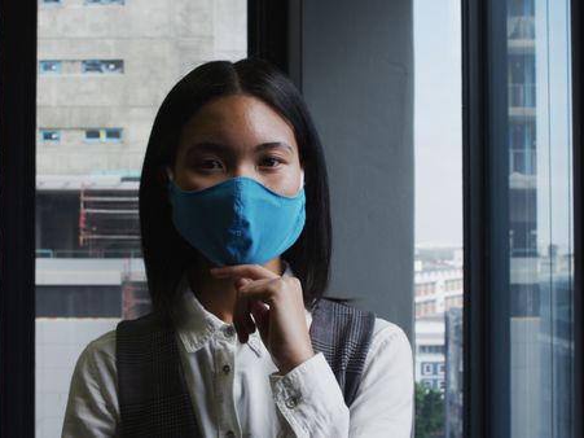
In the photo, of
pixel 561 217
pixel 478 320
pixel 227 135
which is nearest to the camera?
pixel 227 135

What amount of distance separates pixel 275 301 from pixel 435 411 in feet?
4.32

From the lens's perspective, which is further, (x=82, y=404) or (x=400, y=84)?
(x=400, y=84)

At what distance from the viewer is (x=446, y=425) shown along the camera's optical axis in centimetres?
201

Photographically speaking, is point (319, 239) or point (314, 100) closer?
point (319, 239)

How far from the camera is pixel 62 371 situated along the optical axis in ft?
7.00

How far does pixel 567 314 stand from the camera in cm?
136

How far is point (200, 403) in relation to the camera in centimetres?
91

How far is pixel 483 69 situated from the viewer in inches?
74.1

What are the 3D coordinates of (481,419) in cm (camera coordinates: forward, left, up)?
(189, -45, -48)

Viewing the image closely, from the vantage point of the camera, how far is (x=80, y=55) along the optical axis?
219 cm

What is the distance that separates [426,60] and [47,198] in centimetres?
110

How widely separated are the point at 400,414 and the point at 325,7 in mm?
1344

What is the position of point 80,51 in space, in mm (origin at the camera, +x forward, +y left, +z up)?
(2191, 606, 482)

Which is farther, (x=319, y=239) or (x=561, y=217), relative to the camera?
(x=561, y=217)

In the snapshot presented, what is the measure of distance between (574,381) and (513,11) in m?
0.80

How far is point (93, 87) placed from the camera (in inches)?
87.1

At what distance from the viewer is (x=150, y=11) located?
87.0 inches

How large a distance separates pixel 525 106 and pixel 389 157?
1.56 ft

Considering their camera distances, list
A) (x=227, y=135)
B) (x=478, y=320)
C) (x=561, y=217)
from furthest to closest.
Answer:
(x=478, y=320), (x=561, y=217), (x=227, y=135)

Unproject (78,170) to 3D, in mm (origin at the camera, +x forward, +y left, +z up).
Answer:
(2192, 614, 140)

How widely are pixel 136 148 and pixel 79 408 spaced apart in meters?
1.41

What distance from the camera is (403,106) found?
204 centimetres
